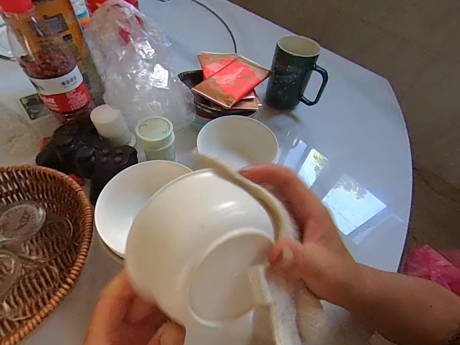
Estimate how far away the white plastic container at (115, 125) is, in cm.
36.0
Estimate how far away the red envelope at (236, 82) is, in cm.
40.3
